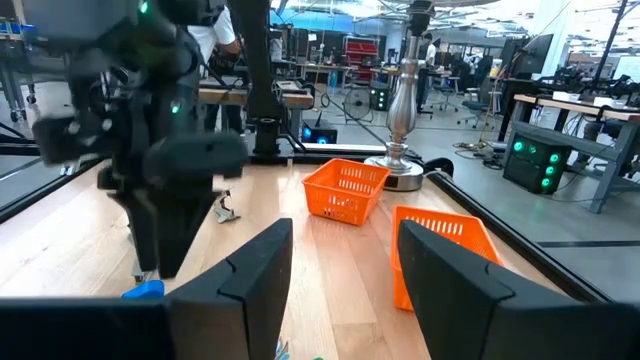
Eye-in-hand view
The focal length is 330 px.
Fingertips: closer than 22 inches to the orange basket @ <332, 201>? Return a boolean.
true
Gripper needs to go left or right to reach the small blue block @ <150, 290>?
Hmm, left.
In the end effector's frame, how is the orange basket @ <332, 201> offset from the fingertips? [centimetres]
The gripper should go 1.0 centimetres right, 15.2 centimetres down and 36.0 centimetres forward.
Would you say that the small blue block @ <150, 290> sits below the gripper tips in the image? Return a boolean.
True.
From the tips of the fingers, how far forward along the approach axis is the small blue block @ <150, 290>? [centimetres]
Approximately 15.5 centimetres.
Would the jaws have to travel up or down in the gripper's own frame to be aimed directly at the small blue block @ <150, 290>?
The gripper should go down.
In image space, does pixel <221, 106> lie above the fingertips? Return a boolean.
True.
